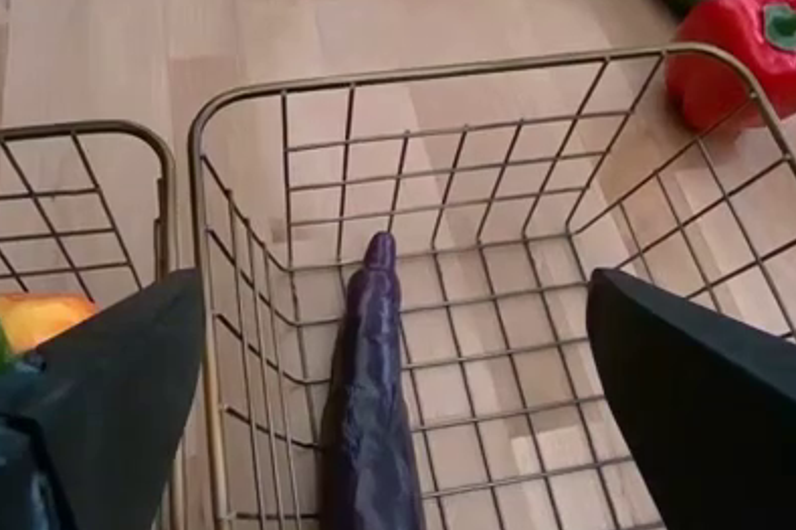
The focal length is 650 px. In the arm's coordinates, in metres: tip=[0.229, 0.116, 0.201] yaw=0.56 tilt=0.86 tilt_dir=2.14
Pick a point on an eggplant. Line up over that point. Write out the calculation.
Eggplant: pixel (372, 405)
Spot straight below the gripper: (370, 445)
Error right in the image: about 0.001 m
Error up in the image: about 0.016 m
Image right, in the arm's axes = (cos(yaw), sin(yaw)) = (cos(0.56), sin(0.56)) = (0.847, 0.531)
Image up, in the arm's axes = (-sin(yaw), cos(yaw)) = (-0.531, 0.847)
Move = error right * image right + error up * image up = 0.001 * (0.847, 0.531) + 0.016 * (-0.531, 0.847) = (-0.008, 0.014) m
New position = tip + move = (0.229, 0.116) + (-0.008, 0.014) = (0.221, 0.130) m
Length of the move = sqrt((-0.008)^2 + 0.014^2) = 0.016 m
Lined up before moving (within 0.02 m)? 0.016 < 0.02, so yes
